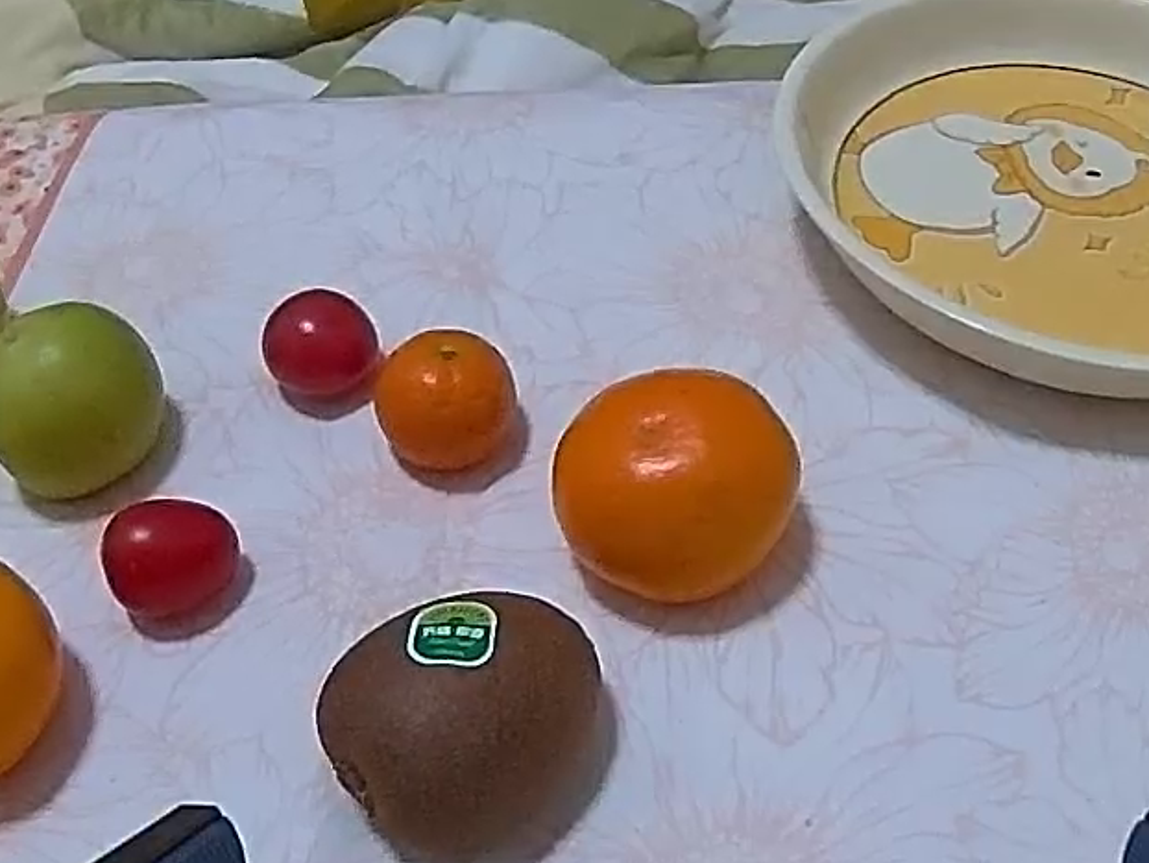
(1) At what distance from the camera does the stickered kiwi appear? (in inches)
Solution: 10.9
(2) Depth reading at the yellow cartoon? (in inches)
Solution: 17.2
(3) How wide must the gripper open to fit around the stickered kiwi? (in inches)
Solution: 2.4
